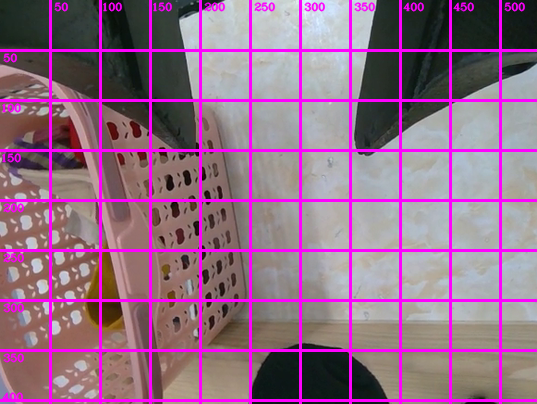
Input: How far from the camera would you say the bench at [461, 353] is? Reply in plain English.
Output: The bench at [461, 353] has a depth from the camera of 28.7 centimeters.
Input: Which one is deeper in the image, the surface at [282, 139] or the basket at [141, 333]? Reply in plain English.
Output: Of the basket at [141, 333] and the surface at [282, 139], the more distant from the viewpoint is the surface at [282, 139].
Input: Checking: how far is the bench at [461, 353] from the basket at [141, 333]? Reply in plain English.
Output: distance from the bench at [461, 353] to the basket at [141, 333] is roughly 22.7 centimeters
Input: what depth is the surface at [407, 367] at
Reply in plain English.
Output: Measured from the camera, the surface at [407, 367] is 30.3 centimeters away.
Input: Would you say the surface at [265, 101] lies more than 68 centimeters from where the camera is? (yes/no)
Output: no
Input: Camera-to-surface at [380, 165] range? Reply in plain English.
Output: The distance between the camera and the surface at [380, 165] comes out to 33.2 centimeters.
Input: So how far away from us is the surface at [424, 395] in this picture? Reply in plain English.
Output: From the viewpoint of this photo, the surface at [424, 395] is 35.3 centimeters away.
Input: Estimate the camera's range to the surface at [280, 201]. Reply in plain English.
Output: The distance between the lens and the surface at [280, 201] is 38.7 centimeters.
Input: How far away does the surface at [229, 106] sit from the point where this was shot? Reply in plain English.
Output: The range from the camera to the surface at [229, 106] is 39.2 centimeters.
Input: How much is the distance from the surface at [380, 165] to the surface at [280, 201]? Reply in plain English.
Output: A straight line from the surface at [380, 165] to the surface at [280, 201] would be 10.3 centimeters long.
